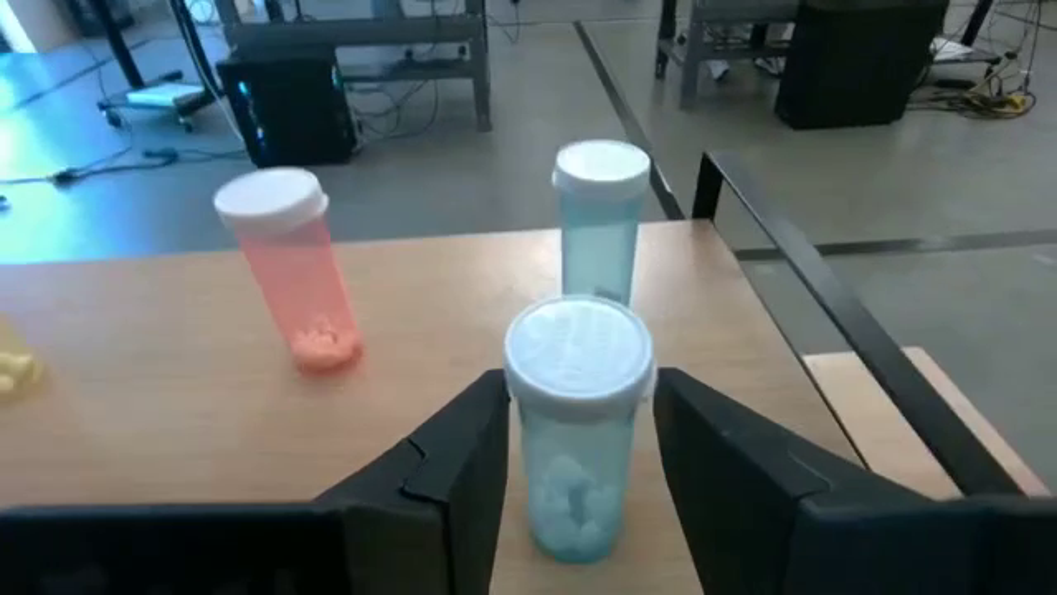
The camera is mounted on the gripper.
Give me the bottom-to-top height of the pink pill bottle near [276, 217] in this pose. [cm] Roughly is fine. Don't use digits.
six centimetres

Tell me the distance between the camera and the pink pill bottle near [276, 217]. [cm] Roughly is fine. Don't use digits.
thirteen centimetres

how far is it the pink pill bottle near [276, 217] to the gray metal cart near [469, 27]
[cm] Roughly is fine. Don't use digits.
two hundred ninety-eight centimetres

